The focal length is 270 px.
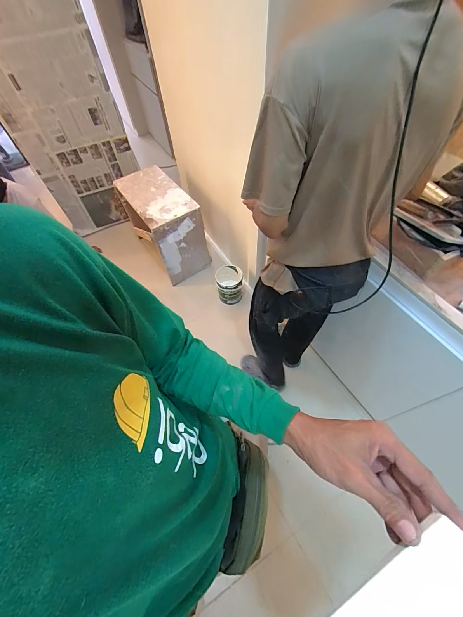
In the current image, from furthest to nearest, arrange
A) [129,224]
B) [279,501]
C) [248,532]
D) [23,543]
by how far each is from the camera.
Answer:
[129,224]
[279,501]
[248,532]
[23,543]

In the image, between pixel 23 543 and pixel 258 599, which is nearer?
pixel 23 543

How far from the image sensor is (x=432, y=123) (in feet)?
1.60

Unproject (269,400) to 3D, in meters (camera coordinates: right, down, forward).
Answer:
(0.050, 0.120, 0.349)

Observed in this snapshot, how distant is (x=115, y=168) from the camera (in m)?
1.89

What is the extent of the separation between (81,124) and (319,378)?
2.14 m

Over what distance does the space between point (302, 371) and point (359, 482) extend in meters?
1.30

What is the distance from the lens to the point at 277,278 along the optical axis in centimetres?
79.7

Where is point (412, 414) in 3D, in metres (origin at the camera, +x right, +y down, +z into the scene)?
(0.721, 0.421, 1.063)

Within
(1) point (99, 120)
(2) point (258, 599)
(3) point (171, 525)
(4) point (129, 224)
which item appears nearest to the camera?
(3) point (171, 525)

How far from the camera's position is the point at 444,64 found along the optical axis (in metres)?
0.43

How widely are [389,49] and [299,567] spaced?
63.13 inches

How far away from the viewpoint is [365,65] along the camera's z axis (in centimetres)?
50.4

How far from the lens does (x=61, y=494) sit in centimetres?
16.3

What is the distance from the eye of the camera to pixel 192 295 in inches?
77.48

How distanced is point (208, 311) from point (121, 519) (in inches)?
69.58

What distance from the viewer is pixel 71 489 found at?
169 mm

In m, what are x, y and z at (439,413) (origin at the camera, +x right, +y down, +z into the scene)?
(0.784, 0.395, 1.007)

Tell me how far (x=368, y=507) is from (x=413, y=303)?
0.88 m

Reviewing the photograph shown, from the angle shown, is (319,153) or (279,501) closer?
(319,153)

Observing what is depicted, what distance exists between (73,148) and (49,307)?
212.3 centimetres

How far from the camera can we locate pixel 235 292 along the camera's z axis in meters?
1.67

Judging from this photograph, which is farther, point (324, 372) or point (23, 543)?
point (324, 372)
